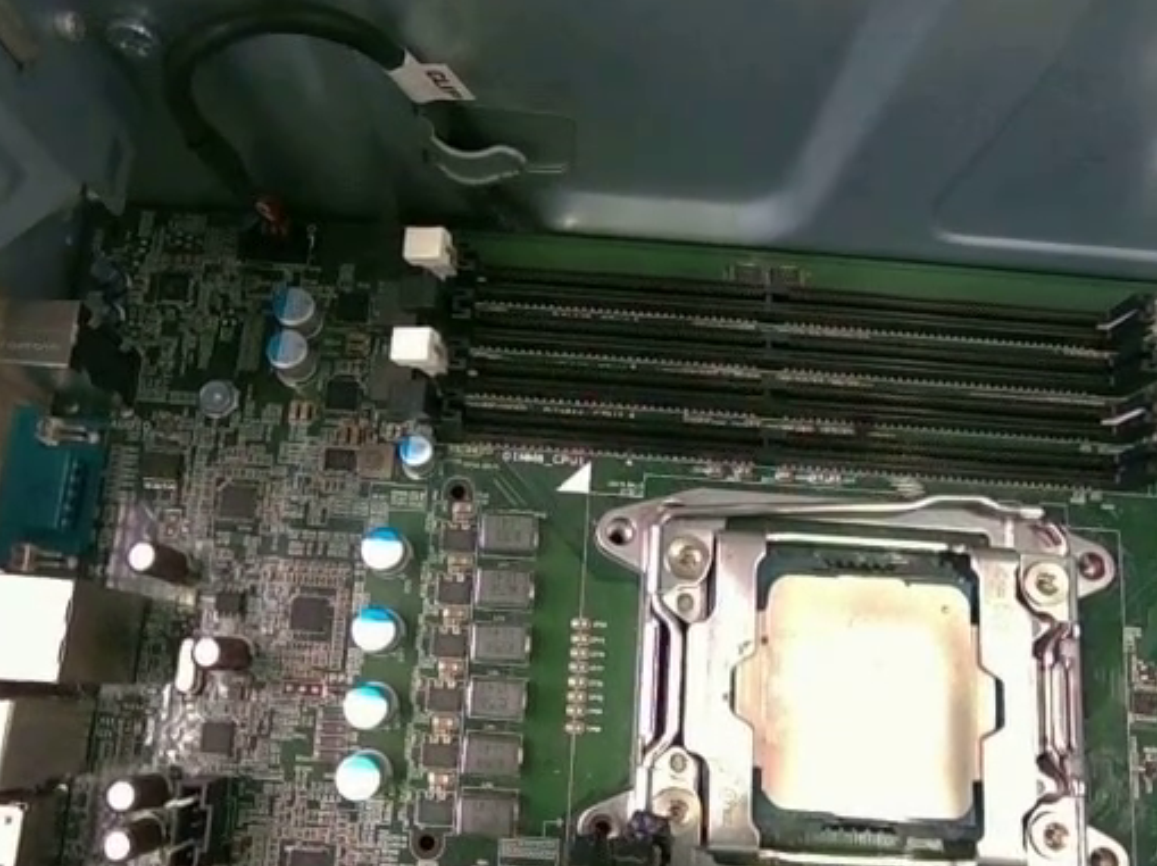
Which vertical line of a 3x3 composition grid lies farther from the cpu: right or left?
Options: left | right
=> left
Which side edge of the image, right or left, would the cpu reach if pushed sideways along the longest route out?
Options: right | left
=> left
